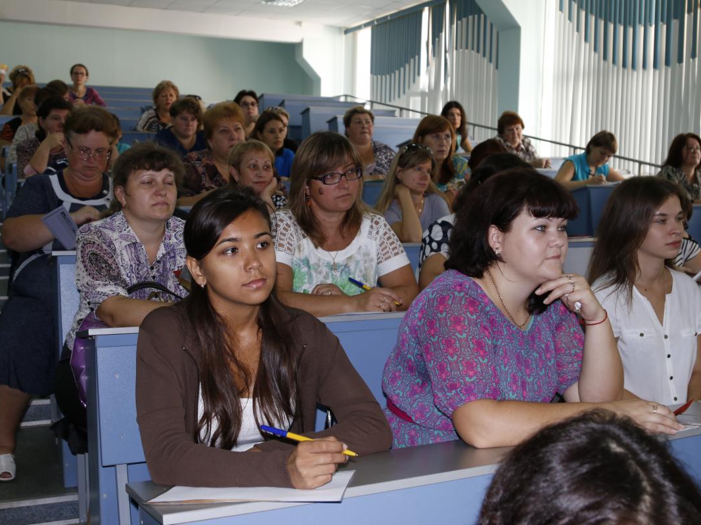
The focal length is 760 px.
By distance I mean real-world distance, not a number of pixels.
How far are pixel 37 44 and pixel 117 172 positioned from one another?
42.7 ft

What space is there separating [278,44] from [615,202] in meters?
14.1

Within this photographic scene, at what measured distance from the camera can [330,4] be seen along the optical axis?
12012 mm

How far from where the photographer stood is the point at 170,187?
2.43 meters

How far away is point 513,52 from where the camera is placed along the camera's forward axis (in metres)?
9.46

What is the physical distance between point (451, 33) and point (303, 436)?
1059 centimetres

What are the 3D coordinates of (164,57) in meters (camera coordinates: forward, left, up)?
(14.74, 3.60, 3.98)

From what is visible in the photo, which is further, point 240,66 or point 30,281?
point 240,66

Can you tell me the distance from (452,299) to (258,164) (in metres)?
2.31

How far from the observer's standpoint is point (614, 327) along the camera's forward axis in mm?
2188

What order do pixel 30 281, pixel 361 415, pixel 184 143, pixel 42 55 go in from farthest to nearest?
pixel 42 55 > pixel 184 143 > pixel 30 281 > pixel 361 415

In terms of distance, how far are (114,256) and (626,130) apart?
6.96m

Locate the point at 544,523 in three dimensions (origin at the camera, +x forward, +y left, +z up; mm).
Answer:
(525, -134, -181)

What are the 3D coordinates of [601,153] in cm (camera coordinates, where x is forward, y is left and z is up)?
(611, -203, 88)

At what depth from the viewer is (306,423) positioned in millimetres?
1642

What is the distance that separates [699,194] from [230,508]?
224 inches

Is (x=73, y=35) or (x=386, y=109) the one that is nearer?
(x=386, y=109)

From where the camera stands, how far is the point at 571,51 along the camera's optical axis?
29.5 ft

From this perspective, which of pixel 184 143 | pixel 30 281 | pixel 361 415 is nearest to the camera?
pixel 361 415

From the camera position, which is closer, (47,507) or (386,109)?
(47,507)

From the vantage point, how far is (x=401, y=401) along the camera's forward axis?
1640mm

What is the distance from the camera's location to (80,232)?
2.27m

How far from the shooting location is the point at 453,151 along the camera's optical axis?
536 centimetres
